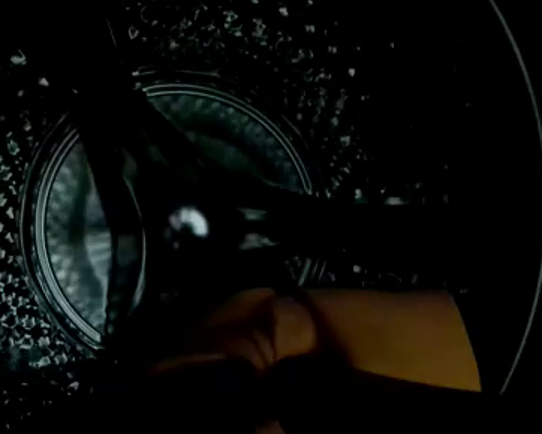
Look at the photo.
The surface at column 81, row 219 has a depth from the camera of 28.4 cm.
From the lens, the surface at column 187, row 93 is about 35.8 cm away.
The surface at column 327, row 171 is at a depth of 40.1 cm.
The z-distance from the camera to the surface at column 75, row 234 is 28.1 cm.
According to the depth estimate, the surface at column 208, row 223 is 39.3 cm from the camera.
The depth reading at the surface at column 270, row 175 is 42.9 cm.
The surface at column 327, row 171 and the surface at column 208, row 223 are 23.0 cm apart.
